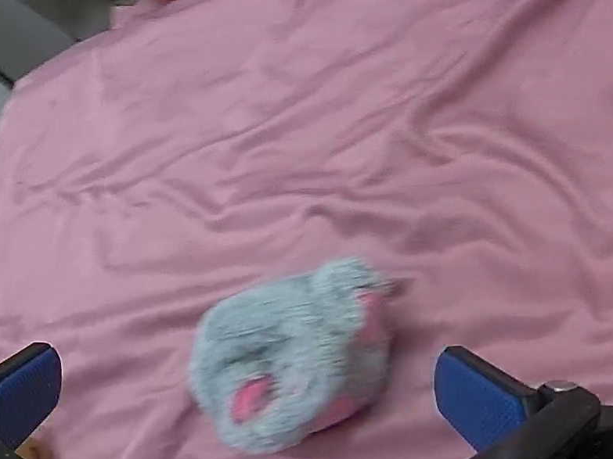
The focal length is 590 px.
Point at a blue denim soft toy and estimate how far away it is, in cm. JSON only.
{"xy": [288, 358], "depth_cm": 24.9}
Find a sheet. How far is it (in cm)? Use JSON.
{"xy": [583, 125], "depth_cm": 27.1}
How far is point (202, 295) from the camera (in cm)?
35.6
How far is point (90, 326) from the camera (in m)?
0.415
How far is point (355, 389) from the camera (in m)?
0.243
